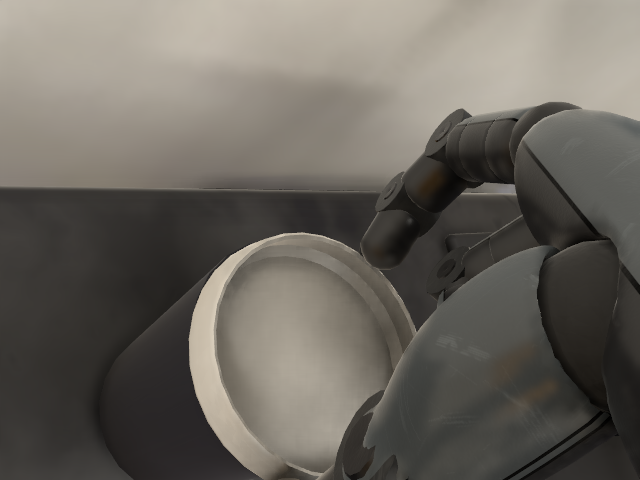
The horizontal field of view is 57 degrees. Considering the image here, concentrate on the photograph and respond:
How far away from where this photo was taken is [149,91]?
476 millimetres

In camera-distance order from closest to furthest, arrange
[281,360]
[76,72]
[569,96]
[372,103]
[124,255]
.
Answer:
[281,360]
[124,255]
[76,72]
[372,103]
[569,96]

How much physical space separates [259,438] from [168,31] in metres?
0.340

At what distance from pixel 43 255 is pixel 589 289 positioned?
0.751 feet

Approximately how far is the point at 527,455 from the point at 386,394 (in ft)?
0.087

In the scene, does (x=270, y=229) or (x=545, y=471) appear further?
(x=270, y=229)

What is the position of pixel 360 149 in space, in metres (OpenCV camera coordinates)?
(0.047, -0.104, 0.683)

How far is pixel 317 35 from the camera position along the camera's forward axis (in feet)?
1.531

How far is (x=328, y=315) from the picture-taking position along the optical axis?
189mm

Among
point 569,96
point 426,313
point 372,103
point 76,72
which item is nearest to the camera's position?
point 426,313

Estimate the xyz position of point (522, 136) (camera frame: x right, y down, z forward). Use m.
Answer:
(0.044, -0.023, 0.130)

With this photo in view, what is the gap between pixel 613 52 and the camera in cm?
62.6

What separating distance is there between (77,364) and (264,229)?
118mm

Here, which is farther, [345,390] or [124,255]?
[124,255]

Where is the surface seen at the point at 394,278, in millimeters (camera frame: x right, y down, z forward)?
(45, 23, 355)

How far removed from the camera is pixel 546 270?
0.087m

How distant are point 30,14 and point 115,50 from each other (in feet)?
0.204

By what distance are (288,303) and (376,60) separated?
0.387 metres

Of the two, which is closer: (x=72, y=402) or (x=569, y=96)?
(x=72, y=402)

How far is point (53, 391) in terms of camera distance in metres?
0.231

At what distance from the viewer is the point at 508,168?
139 millimetres

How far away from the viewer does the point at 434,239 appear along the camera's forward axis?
390 millimetres

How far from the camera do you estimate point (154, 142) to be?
1.804ft
